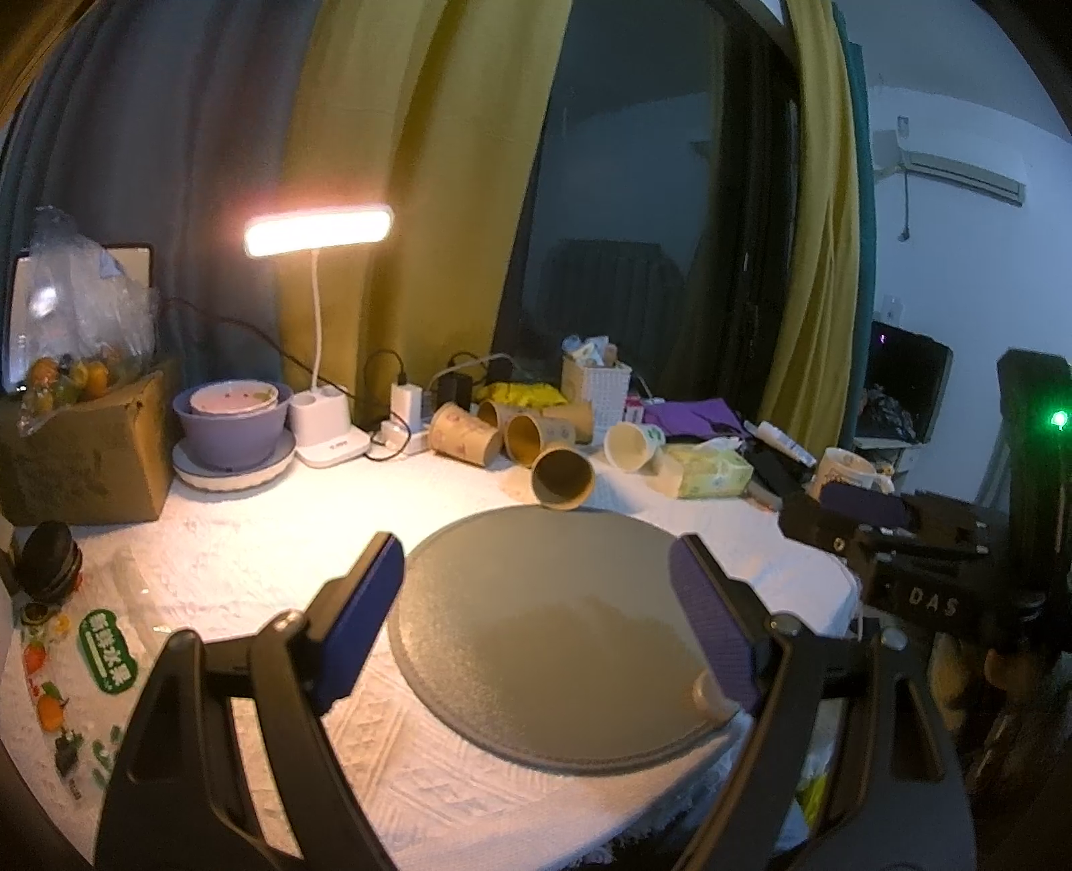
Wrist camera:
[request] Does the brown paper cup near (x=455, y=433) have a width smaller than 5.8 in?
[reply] Yes
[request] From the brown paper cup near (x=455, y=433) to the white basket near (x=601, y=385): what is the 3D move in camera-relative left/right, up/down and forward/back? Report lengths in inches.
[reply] Right 8.4 in; up 3.2 in; forward 6.1 in
